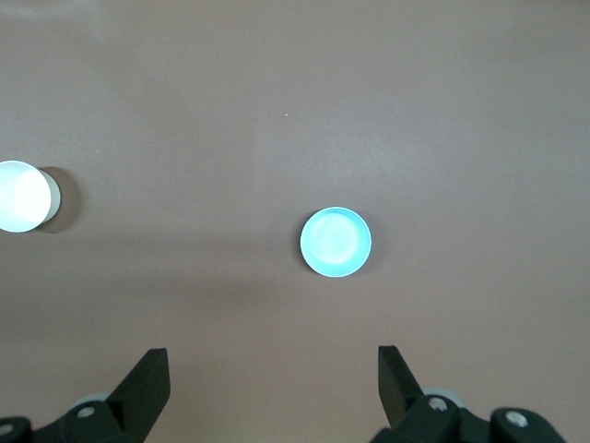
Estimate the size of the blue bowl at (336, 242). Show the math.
Real size ≈ 12.5 cm
Opposite edges: (300, 242), (371, 242)
Size in the image = 371 − 300 = 71 px
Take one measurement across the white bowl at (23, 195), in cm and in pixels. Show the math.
Real size ≈ 11.2 cm
Opposite edges: (30, 164), (30, 230)
Size in the image = 230 − 164 = 66 px
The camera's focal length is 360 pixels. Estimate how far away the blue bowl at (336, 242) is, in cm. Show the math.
Distance = focal length × real size ÷ size in the image = 360 × 12.5 ÷ 71 = 63.4 cm
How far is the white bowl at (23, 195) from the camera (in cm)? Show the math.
Distance = focal length × real size ÷ size in the image = 360 × 11.2 ÷ 66 = 61.1 cm
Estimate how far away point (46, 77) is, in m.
0.629
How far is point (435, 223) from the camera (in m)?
0.649
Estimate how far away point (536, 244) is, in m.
0.651
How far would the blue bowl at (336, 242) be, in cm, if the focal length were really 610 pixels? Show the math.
Distance = focal length × real size ÷ size in the image = 610 × 12.5 ÷ 71 = 107.4 cm
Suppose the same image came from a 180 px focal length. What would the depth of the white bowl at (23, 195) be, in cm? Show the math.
Distance = focal length × real size ÷ size in the image = 180 × 11.2 ÷ 66 = 30.5 cm
